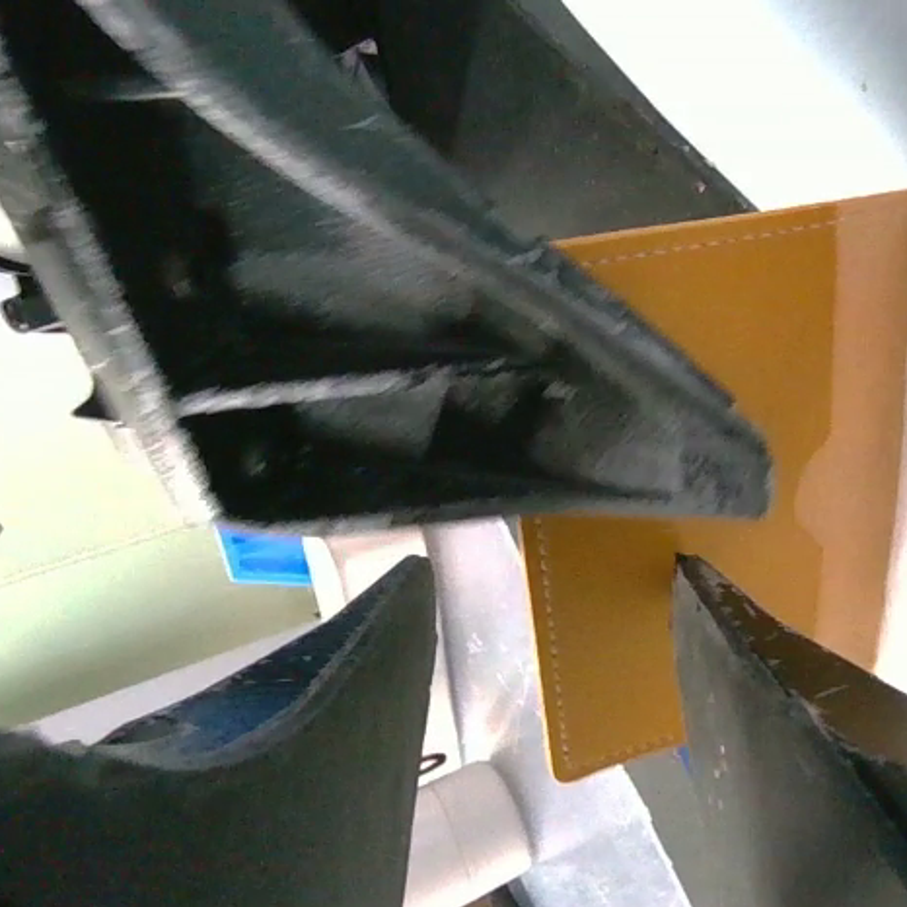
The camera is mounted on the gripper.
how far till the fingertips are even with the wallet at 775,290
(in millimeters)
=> 19mm
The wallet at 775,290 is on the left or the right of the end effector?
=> right
